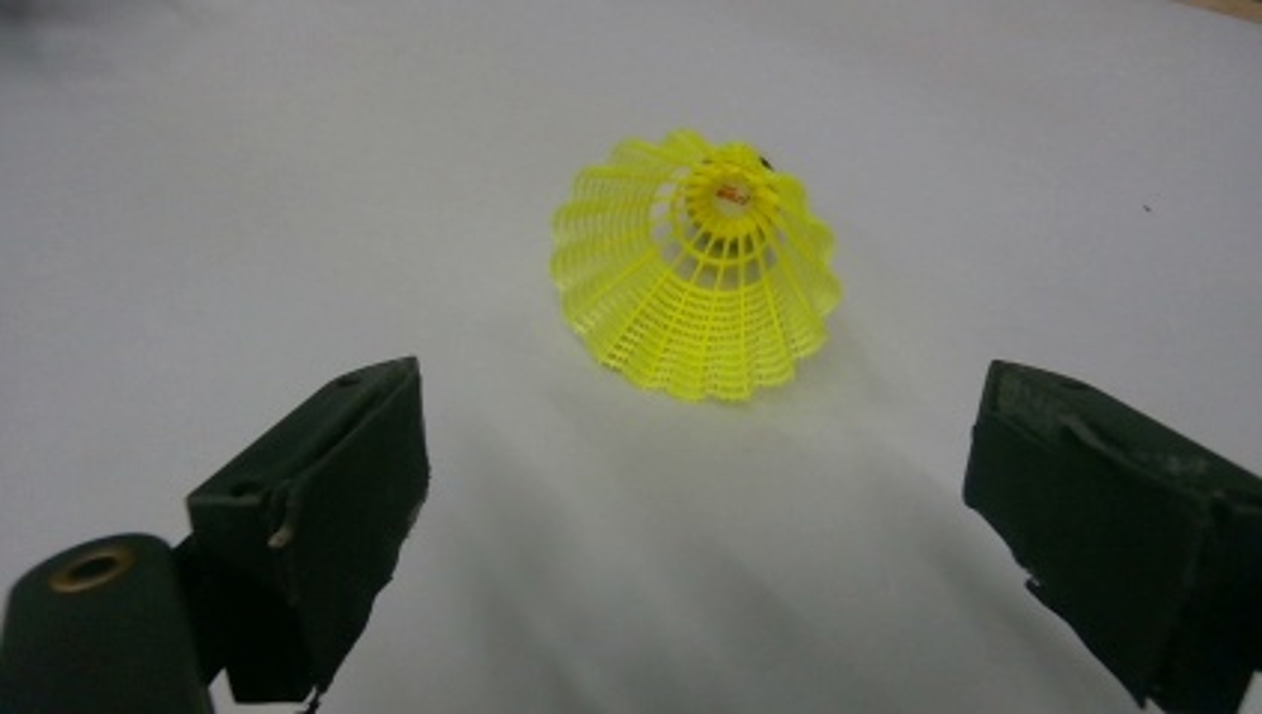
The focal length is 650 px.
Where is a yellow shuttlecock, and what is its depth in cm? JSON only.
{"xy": [694, 269], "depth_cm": 18.1}
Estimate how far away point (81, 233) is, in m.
0.207
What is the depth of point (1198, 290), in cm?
18.5
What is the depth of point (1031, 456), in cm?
7.8
